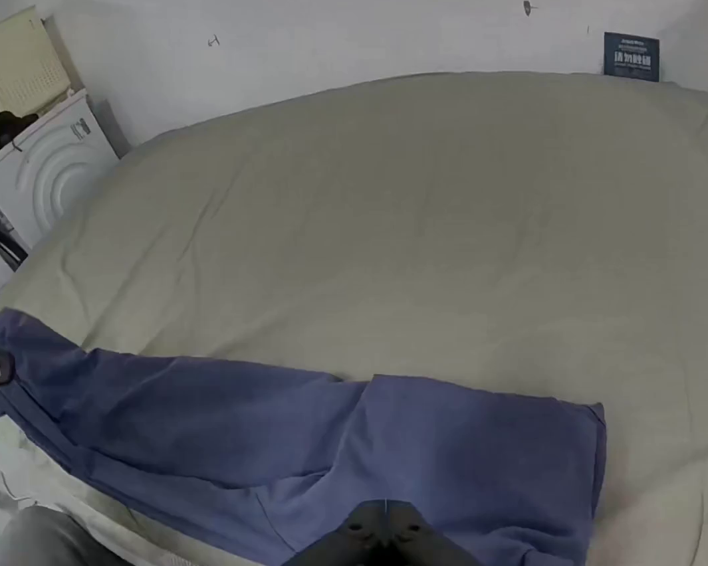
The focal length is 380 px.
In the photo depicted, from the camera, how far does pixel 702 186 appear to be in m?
0.369

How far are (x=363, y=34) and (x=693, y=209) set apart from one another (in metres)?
1.004

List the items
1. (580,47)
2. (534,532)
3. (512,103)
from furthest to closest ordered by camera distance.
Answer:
1. (580,47)
2. (512,103)
3. (534,532)

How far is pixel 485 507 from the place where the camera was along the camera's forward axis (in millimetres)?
175

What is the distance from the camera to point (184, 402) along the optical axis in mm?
298

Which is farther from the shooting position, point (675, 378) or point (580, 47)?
point (580, 47)

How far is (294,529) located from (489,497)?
0.129 m

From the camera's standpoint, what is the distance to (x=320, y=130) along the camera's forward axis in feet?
2.524

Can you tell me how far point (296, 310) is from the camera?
0.385 meters

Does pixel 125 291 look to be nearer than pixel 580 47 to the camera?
Yes

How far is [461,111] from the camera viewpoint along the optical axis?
68.7cm

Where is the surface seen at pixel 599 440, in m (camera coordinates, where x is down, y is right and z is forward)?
(0.098, 0.158, 0.194)

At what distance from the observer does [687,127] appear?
49.5 centimetres

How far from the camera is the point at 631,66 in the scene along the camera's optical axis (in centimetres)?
80.0

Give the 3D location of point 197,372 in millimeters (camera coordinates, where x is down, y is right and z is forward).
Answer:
(75, -140, 311)

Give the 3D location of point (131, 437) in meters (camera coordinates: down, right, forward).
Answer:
(0.133, -0.208, 0.290)

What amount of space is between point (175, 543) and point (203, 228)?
0.450m

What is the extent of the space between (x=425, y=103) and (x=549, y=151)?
349 millimetres

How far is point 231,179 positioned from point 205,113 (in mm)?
835

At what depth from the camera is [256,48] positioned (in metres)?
1.097

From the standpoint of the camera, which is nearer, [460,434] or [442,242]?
[460,434]

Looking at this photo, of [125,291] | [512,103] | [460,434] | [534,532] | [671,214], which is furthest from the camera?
[512,103]

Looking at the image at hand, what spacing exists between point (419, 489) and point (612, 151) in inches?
22.08
